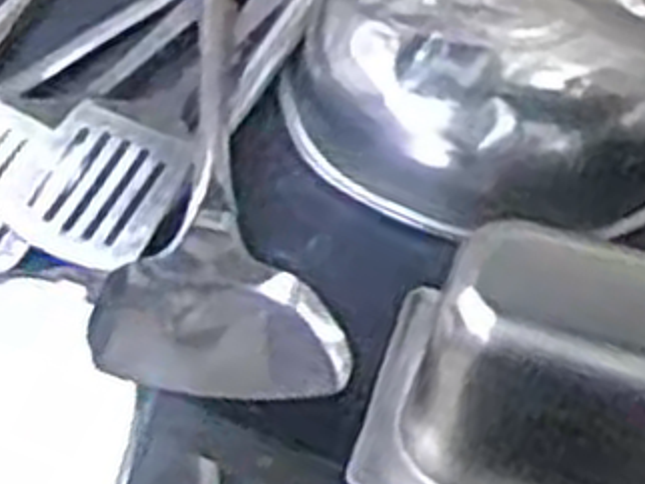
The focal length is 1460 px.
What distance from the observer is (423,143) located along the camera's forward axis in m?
0.74

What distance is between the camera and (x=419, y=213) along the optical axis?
0.79m

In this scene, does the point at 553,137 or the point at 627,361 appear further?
the point at 553,137

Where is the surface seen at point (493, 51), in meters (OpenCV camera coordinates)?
(0.084, -0.094, 0.717)

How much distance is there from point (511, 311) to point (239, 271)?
16.0cm

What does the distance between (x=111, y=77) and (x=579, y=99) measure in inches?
9.90

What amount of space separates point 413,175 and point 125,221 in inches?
6.05

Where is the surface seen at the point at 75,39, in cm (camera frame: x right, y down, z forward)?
(-14.0, -11.5, 81.4)

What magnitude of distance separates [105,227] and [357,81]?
146mm

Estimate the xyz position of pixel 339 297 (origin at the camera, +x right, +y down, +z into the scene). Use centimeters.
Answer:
(0.8, 2.7, 72.7)

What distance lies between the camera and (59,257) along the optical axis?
0.70 meters

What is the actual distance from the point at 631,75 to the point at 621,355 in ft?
0.66

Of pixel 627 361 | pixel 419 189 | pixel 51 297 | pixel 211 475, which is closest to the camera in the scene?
pixel 627 361

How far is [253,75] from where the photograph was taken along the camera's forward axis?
77.8cm

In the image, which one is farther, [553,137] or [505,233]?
[553,137]

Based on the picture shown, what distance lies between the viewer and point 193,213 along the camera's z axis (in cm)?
69.2

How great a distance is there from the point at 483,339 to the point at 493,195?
0.17m

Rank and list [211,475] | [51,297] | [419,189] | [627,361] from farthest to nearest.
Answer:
[211,475] → [419,189] → [51,297] → [627,361]

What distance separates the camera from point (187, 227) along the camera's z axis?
2.265ft

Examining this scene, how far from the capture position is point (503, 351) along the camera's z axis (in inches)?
22.74

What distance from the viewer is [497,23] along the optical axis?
729mm

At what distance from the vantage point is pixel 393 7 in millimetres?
739

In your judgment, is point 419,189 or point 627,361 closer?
point 627,361
